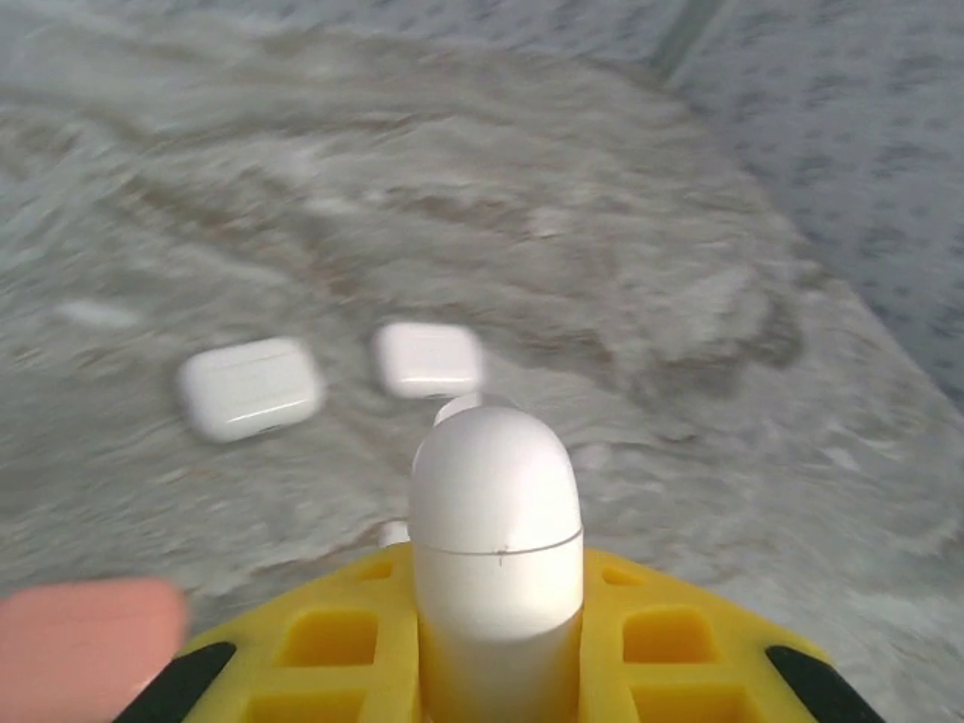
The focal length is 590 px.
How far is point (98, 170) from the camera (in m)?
0.321
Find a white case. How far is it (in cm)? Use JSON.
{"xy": [256, 387], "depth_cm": 26.8}
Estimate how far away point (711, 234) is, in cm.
57.1
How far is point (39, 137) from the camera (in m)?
0.318
